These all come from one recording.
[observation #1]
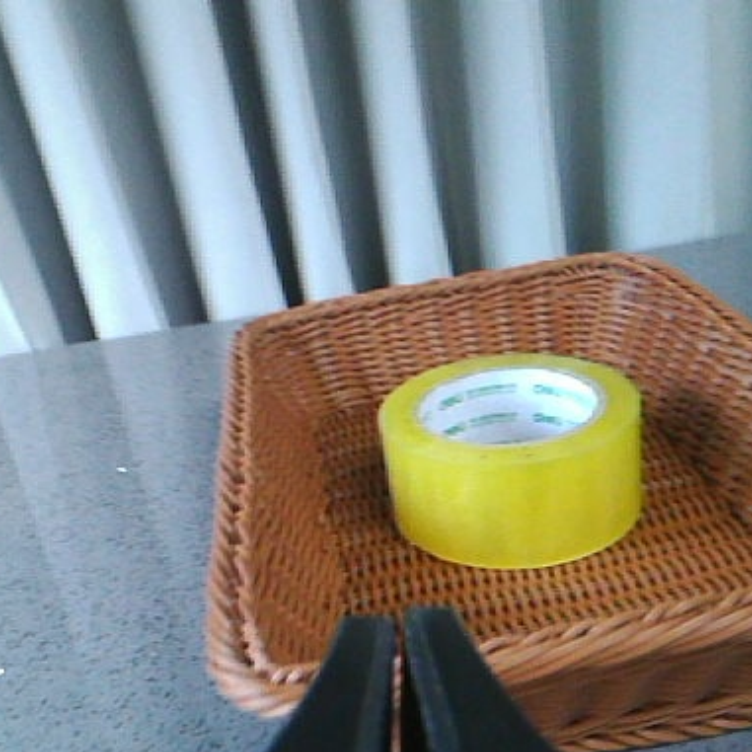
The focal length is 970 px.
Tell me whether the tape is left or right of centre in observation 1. right
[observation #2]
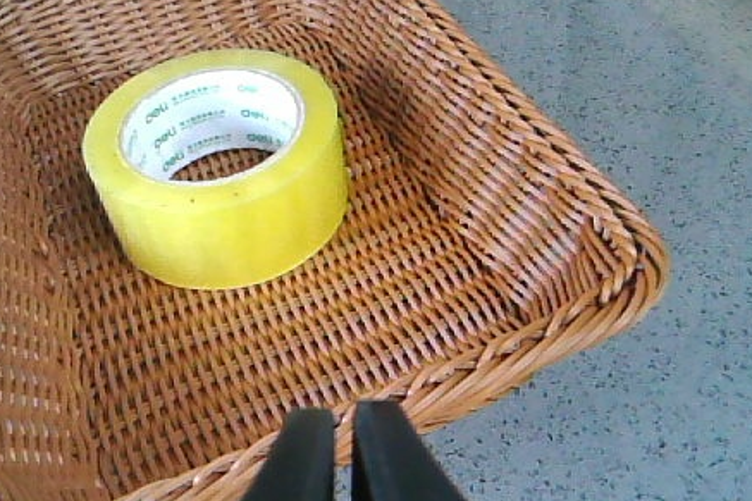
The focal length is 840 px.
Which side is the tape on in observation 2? left
